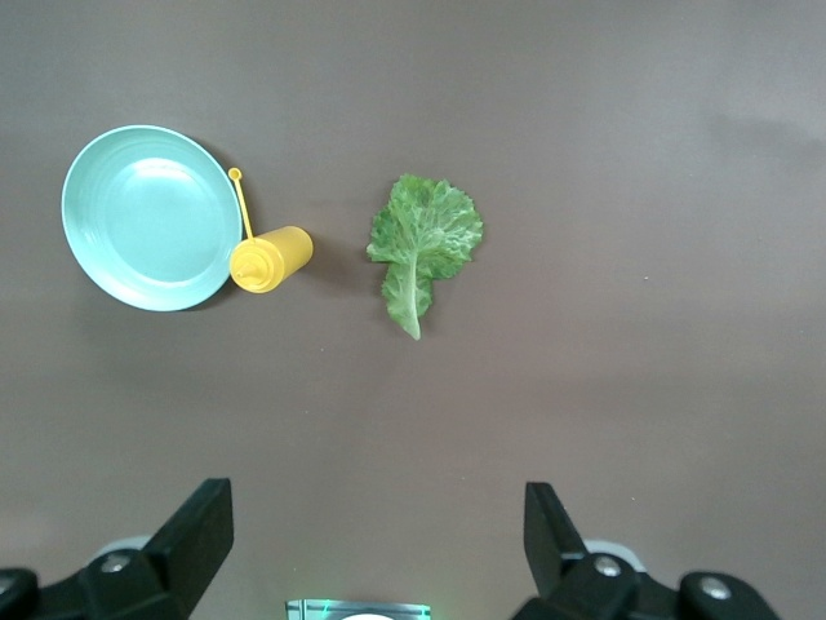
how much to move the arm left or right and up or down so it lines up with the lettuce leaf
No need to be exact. 21 millimetres to the right and 87 millimetres up, then it's aligned.
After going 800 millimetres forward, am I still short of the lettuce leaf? no
